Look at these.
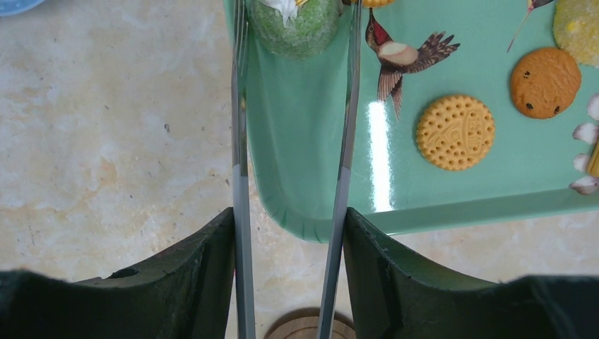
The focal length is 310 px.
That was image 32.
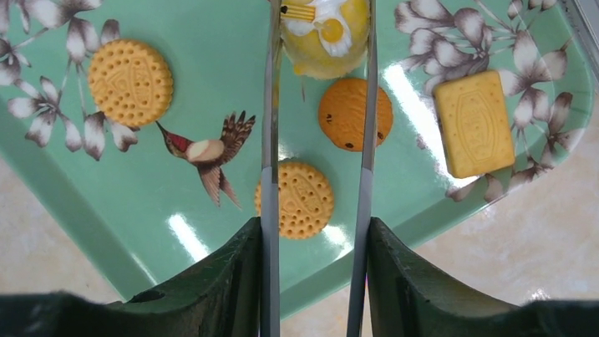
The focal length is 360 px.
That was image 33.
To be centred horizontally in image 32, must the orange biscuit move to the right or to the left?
Left

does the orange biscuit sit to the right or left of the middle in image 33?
Left

